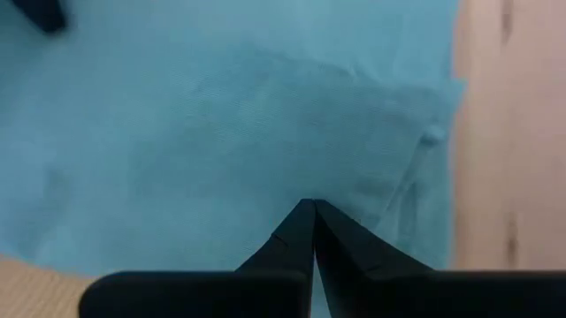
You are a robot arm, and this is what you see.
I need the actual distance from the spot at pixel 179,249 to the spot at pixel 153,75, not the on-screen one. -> 8 centimeters
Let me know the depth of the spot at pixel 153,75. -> 12 centimeters
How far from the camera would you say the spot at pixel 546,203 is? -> 11 centimeters
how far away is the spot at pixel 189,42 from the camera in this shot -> 12 centimeters
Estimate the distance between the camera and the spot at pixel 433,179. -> 11 centimeters
